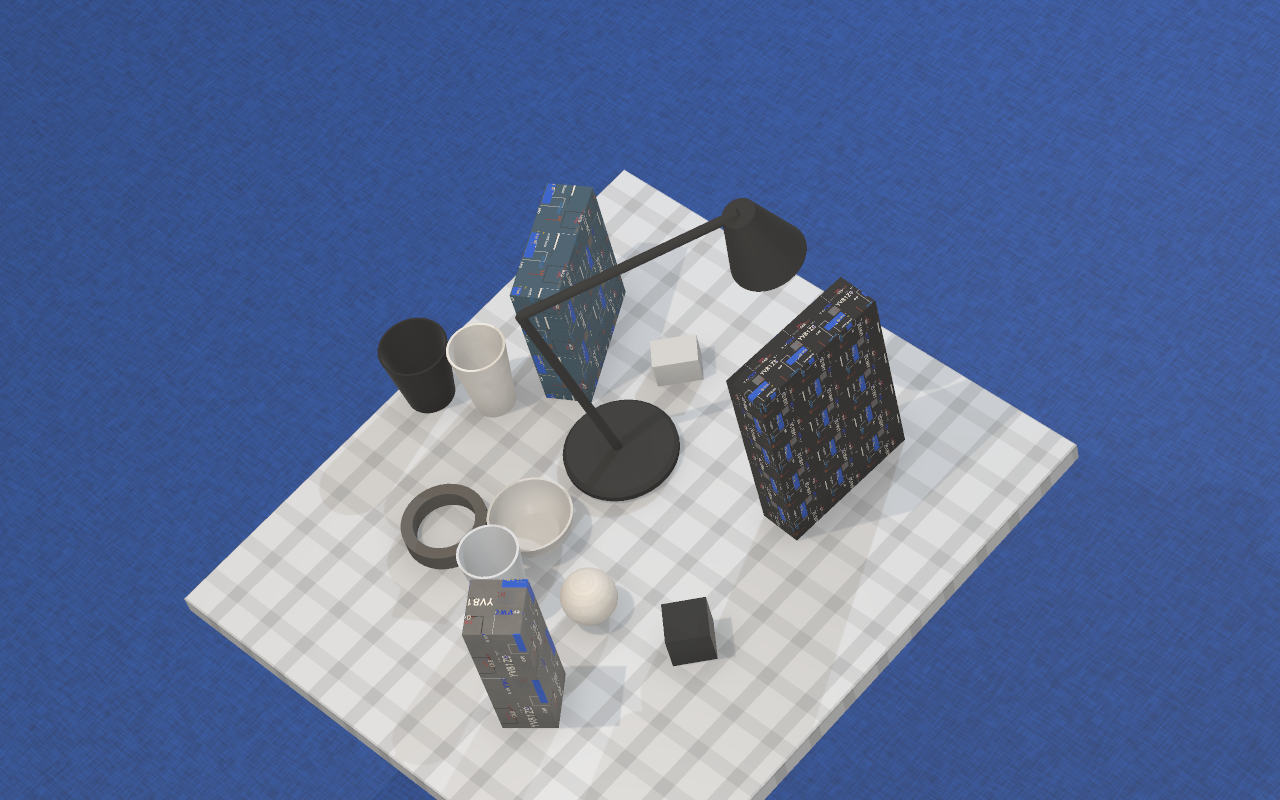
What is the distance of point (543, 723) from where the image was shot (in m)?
3.785

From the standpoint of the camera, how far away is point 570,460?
13.055 feet

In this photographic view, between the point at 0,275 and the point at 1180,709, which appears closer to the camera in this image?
the point at 1180,709

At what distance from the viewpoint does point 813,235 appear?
493.7 cm

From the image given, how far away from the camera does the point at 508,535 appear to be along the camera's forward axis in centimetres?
383.1

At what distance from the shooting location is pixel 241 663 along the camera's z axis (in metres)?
4.688

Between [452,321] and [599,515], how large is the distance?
42.37 inches

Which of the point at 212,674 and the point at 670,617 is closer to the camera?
the point at 670,617

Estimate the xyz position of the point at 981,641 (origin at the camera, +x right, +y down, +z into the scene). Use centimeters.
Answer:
(45.7, 32.3, 448.9)

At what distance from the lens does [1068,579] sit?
177.94 inches

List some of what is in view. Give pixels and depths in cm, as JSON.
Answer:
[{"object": "block", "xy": [676, 360], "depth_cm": 400.7}]

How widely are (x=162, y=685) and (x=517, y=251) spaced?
2.805 ft

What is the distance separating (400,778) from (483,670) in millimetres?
875

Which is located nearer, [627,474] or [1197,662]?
[627,474]

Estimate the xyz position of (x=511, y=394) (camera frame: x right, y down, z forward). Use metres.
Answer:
(-0.155, -0.007, 4.044)

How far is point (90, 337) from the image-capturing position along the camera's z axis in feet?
16.666

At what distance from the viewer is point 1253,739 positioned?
4331 millimetres

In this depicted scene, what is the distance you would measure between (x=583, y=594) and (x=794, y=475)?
0.904 ft
